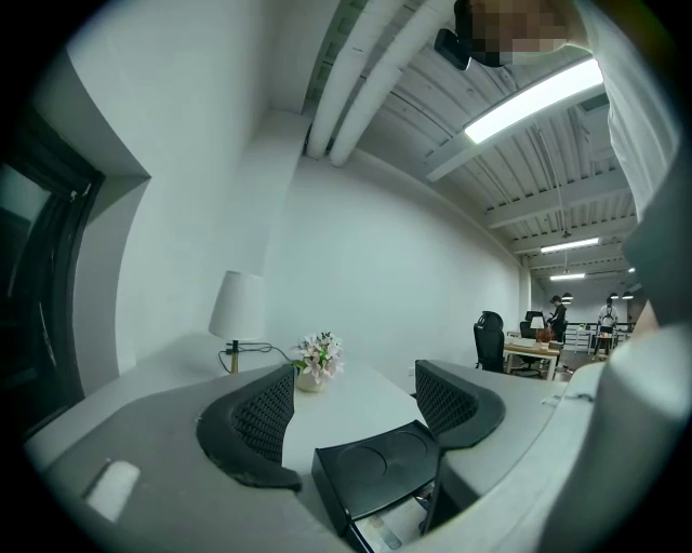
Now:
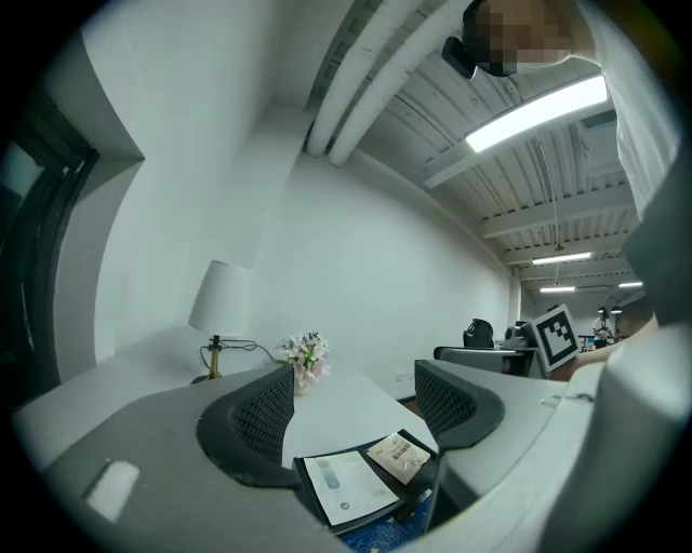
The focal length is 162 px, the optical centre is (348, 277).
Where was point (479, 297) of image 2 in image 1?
[489, 288]
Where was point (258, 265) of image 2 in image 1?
[268, 269]
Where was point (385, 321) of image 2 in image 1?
[395, 317]
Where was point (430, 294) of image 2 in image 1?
[439, 288]
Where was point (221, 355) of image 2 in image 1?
[239, 359]
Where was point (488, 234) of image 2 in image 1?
[494, 225]
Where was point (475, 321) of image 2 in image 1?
[484, 313]
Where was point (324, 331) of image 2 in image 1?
[337, 330]
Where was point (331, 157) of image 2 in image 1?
[331, 158]
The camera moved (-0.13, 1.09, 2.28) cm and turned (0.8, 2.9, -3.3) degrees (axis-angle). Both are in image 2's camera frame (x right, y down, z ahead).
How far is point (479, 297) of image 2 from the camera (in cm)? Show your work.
Same point in image 1: (489, 288)
Lens distortion: too large to triangulate
Depth by eye ≈ 236.4 cm
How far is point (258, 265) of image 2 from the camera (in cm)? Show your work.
Same point in image 1: (268, 269)
Lens distortion: small
Without the rotation = (268, 269) rotated by (-0.8, -2.9, 3.3) degrees = (258, 266)
Shift in y = 266 − 265 = 1 px, too small to triangulate
Depth by eye ≈ 105.8 cm
